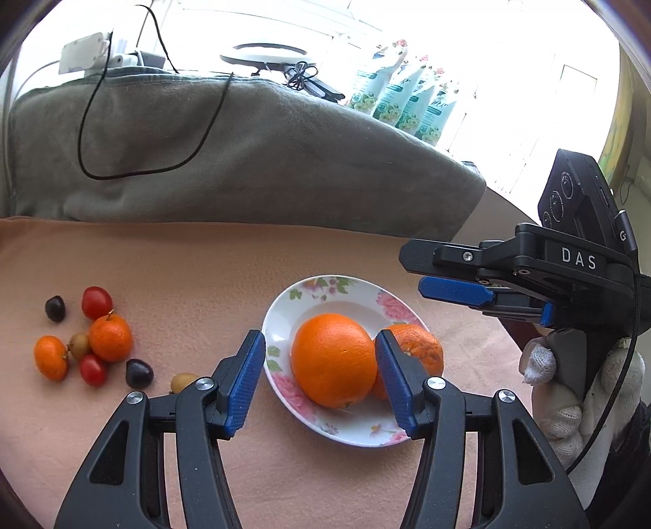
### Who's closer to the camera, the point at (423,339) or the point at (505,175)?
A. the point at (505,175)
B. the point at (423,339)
B. the point at (423,339)

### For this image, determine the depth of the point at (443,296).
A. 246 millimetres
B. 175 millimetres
B. 175 millimetres

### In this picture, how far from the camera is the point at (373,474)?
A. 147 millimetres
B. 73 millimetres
A. 147 millimetres

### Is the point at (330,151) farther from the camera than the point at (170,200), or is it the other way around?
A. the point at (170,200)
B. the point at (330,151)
B. the point at (330,151)

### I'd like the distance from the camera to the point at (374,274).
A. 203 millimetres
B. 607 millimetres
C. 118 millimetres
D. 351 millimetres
D. 351 millimetres

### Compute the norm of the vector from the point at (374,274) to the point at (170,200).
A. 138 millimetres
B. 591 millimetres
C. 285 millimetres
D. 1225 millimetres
C. 285 millimetres

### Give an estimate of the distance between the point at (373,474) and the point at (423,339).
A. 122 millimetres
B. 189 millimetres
A. 122 millimetres

